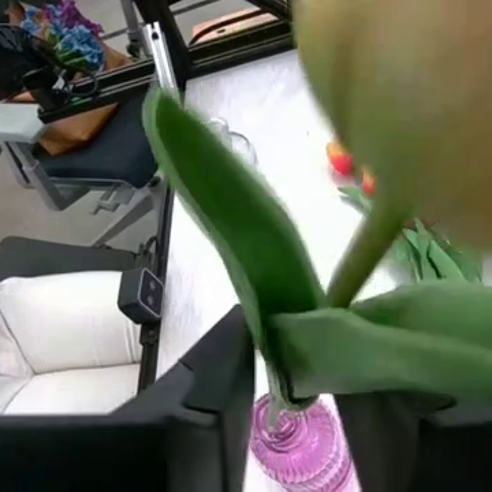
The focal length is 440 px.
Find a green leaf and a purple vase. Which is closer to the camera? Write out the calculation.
Green leaf: pixel (248, 226), depth ≈ 8.3 cm
Purple vase: pixel (299, 448), depth ≈ 26.9 cm
Depths: 8.3 < 26.9
Closer to the camera: green leaf
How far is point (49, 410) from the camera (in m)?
0.595
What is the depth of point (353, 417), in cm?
8.5
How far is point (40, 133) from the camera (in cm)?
90.6
